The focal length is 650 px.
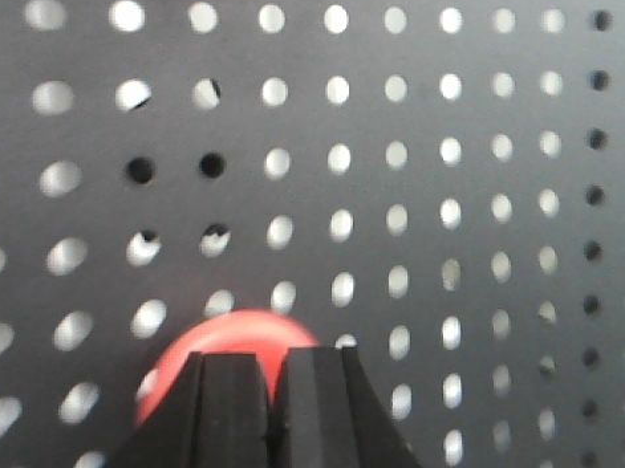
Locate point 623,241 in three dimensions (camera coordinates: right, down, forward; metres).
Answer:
(0.089, 0.002, 0.195)

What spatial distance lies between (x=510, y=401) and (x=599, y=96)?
8.7 cm

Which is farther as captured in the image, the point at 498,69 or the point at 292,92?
the point at 498,69

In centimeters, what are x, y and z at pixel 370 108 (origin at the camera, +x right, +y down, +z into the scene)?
(1.4, -3.0, 15.6)

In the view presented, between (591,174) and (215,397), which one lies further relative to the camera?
(591,174)

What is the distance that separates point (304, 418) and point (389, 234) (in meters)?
0.080

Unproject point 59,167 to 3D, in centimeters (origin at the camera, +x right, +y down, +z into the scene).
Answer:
(-5.1, -1.3, 12.8)

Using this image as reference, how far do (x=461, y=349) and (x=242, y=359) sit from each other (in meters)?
0.087

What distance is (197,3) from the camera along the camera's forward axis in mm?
137

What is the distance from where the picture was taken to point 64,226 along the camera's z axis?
5.11 inches

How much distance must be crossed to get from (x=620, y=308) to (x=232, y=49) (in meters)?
0.136

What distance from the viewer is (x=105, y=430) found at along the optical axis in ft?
0.457

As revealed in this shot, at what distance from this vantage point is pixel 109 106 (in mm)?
131

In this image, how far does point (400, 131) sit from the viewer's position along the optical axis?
0.160 m

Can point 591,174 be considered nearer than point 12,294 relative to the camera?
No

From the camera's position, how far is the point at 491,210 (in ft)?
0.576

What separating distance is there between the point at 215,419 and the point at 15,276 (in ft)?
0.200

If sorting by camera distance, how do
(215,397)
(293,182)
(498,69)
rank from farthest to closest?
(498,69) > (293,182) > (215,397)

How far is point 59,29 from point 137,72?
0.66 inches

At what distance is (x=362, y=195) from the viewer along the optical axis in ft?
0.518

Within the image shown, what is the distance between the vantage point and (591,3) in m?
0.181

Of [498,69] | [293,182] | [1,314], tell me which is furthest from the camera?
[498,69]

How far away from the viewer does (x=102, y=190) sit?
0.132 metres
